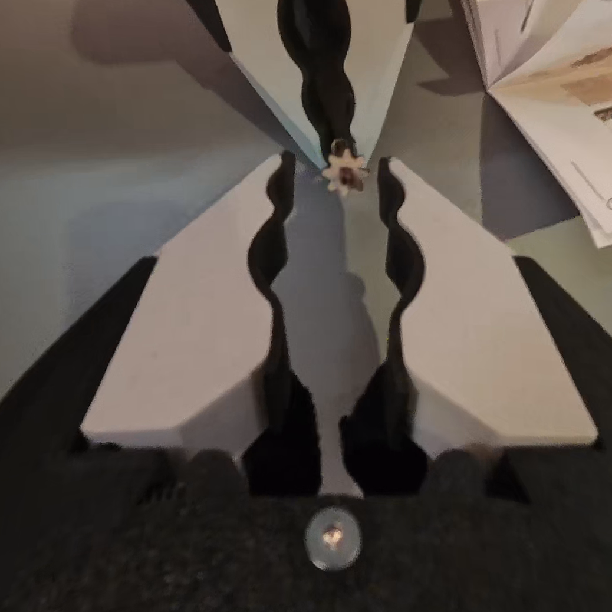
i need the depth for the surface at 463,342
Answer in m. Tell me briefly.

0.077 m from the camera.

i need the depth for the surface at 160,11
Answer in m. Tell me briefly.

0.194 m from the camera.

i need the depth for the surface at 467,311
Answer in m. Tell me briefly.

0.082 m from the camera.

